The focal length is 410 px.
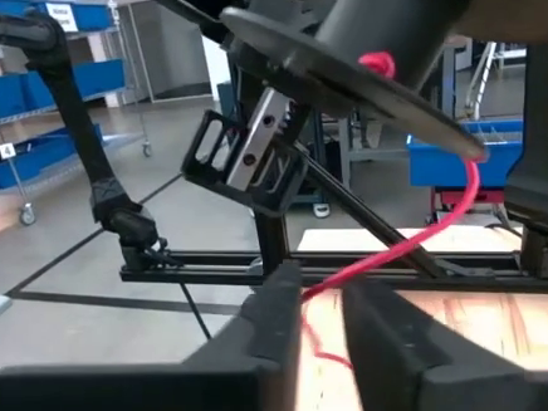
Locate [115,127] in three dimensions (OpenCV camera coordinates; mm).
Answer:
(-1892, -928, 4896)

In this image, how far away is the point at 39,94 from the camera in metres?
3.202

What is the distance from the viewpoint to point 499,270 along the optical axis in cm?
54.1

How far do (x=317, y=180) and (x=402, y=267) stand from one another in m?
0.188

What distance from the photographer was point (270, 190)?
0.205 meters

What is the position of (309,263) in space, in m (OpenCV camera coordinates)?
(0.056, 0.090, 0.633)

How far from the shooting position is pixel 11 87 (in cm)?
299.8

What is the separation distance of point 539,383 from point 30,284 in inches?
107.34

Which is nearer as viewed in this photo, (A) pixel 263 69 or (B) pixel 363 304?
(B) pixel 363 304

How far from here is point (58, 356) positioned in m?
1.716

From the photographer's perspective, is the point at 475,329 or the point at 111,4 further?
the point at 111,4

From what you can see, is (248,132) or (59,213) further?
(59,213)

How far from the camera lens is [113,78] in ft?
13.297

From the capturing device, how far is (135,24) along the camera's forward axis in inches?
201.90

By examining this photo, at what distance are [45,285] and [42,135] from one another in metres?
1.892

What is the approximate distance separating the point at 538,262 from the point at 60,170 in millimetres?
3907

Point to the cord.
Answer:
(432, 228)

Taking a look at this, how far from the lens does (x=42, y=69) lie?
51.0 centimetres
